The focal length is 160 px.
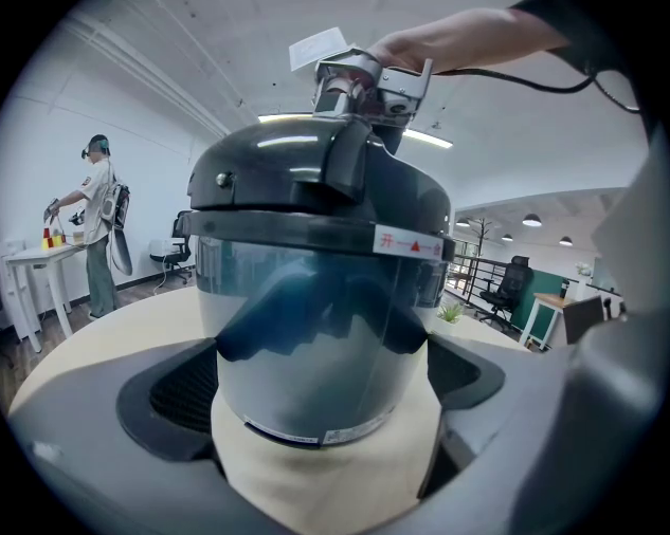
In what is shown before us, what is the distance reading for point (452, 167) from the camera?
10.822 feet

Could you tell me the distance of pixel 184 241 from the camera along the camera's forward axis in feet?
6.624

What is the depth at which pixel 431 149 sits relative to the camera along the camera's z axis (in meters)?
3.191

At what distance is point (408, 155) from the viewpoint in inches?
130.89

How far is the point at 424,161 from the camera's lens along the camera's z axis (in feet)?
10.937

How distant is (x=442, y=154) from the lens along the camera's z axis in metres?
3.203

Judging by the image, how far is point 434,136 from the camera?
2.080 m

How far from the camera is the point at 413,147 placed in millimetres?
3230

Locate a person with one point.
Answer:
[102, 225]
